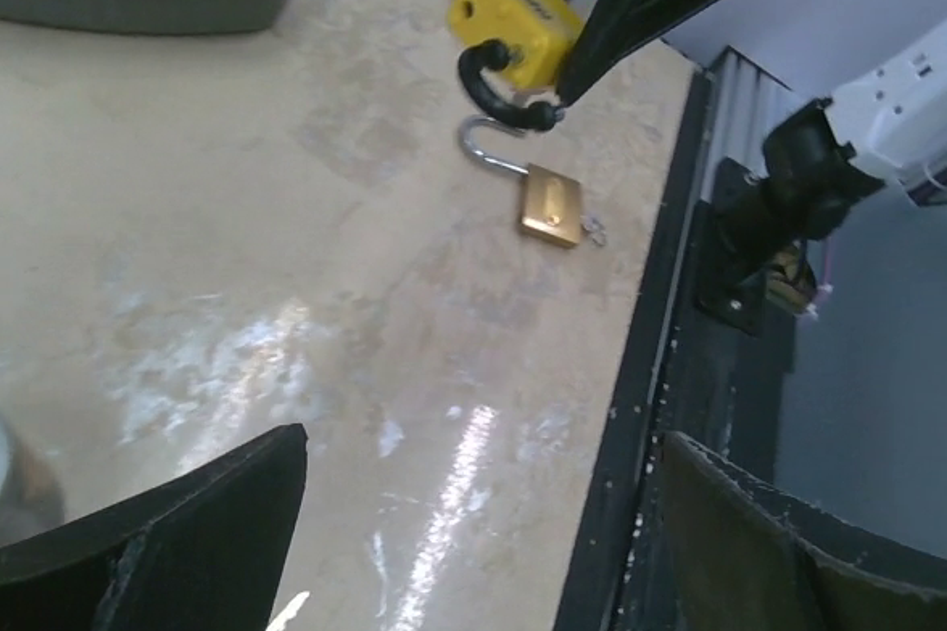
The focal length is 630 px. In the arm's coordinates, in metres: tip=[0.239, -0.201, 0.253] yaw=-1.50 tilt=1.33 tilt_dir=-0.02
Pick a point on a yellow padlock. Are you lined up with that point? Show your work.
Yellow padlock: at (514, 10)
Spot straight below the gripper: (334, 567)
Error right in the picture: about 0.008 m
Error up in the picture: about 0.158 m
Picture right, in the arm's axes = (cos(yaw), sin(yaw)) = (cos(-1.50), sin(-1.50)) = (0.071, -0.997)
Picture up, in the arm's axes = (-sin(yaw), cos(yaw)) = (0.997, 0.071)
Move = error right * picture right + error up * picture up = 0.008 * (0.071, -0.997) + 0.158 * (0.997, 0.071) = (0.158, 0.003) m
Target = tip + move = (0.239, -0.201) + (0.158, 0.003) = (0.397, -0.198) m
Distance to move = sqrt(0.158^2 + 0.003^2) = 0.158 m
Lined up (within 0.02 m)? 0.158 >= 0.02, so no
